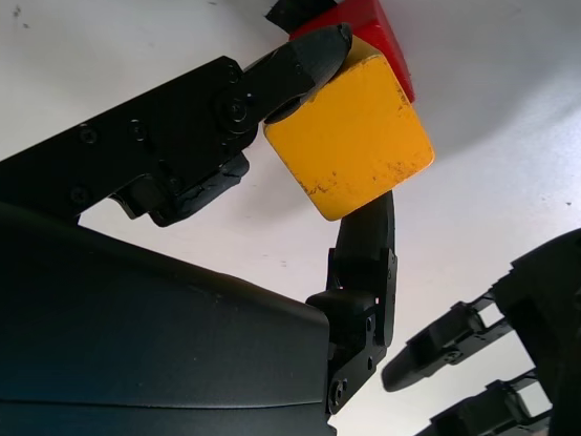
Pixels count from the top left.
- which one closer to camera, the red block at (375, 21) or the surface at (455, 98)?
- Comparing the red block at (375, 21) with the surface at (455, 98), the nearer to the camera is the red block at (375, 21).
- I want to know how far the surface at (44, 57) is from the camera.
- The surface at (44, 57) lies at roughly 246 millimetres from the camera.
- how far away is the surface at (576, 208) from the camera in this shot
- The range from the camera to the surface at (576, 208) is 301 millimetres.
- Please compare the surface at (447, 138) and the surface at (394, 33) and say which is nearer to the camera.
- Out of the surface at (447, 138) and the surface at (394, 33), closest to the camera is the surface at (394, 33).
